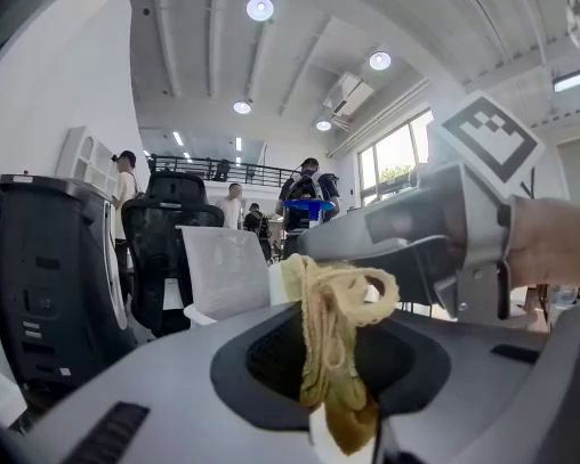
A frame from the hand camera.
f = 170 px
Tell me how far into the scene the surface at (449, 143) sits, measured from the camera. I need it in centimetres. Just the number.
Answer:
7
Estimate the distance from the camera to the surface at (333, 136). I need it in centimetres. Just the number.
Answer:
636
Which sits further from the lens, the surface at (361, 145) or the surface at (231, 298)?
Answer:
surface at (361, 145)
Is the surface at (248, 189) at less than 400 centimetres from the camera? (Y/N)
Answer:
N.
Which one is less deep in the scene, the surface at (338, 102) or the surface at (235, 131)?
Answer:
surface at (338, 102)
